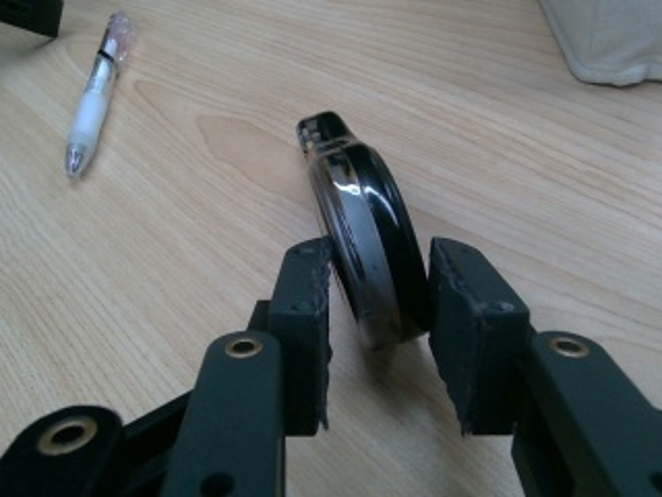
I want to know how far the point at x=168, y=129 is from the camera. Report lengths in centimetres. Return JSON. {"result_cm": 20.3}
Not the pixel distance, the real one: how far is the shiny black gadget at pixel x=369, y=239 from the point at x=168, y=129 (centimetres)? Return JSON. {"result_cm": 14.9}
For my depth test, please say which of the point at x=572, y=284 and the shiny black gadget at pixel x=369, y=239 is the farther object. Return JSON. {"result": "point at x=572, y=284"}
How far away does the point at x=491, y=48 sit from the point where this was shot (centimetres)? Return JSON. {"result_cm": 19.5}
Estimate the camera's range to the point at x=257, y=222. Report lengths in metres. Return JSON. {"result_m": 0.157}
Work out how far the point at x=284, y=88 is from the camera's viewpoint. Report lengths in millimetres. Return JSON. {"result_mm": 205}
